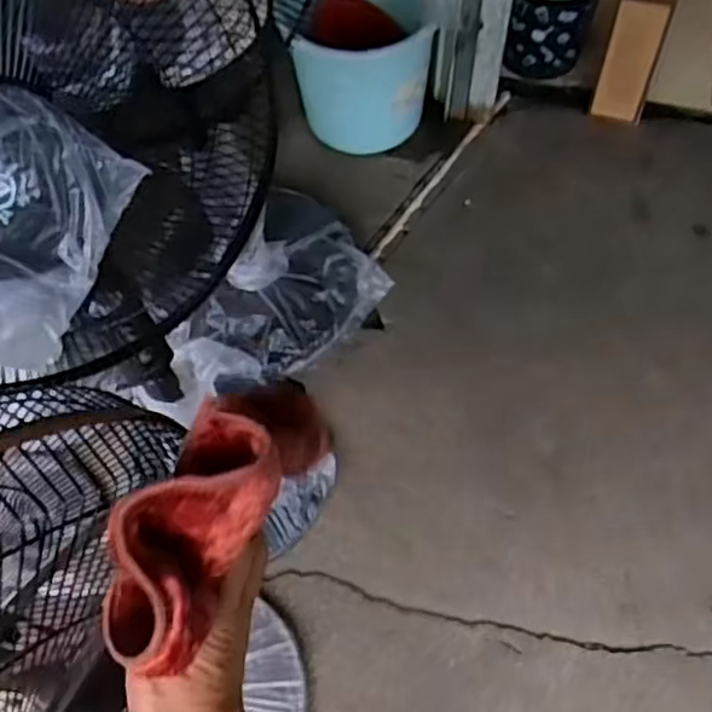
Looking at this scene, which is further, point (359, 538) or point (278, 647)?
point (359, 538)

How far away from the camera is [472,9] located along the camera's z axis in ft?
4.66

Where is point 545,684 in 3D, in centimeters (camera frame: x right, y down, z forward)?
(30.7, 53.2, 120.5)

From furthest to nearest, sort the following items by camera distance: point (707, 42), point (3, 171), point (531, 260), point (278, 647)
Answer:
point (707, 42) > point (531, 260) > point (278, 647) > point (3, 171)

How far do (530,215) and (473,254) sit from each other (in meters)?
0.14

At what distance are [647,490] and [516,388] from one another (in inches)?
11.56

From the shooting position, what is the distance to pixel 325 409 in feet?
4.73

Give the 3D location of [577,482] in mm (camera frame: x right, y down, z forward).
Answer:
(406, 233, 1379)

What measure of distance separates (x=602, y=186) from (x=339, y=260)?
55.9 cm

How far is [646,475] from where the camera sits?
1.35 meters

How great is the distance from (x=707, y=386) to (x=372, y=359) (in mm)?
611

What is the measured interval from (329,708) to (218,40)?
3.232ft

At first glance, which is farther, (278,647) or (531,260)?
(531,260)

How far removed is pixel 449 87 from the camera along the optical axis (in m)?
1.60

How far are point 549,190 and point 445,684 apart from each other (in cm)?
96.8

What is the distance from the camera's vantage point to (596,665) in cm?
121.4

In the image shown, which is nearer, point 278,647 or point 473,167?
point 278,647

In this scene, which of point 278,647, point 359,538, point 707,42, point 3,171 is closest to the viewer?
point 3,171

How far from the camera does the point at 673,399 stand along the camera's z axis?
1.36 meters

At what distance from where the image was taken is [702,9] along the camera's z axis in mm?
1755

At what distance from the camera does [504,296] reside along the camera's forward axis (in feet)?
4.81

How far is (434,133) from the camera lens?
1.65 m

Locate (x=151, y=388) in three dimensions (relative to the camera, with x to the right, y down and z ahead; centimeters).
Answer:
(-26.4, 4.2, 97.3)
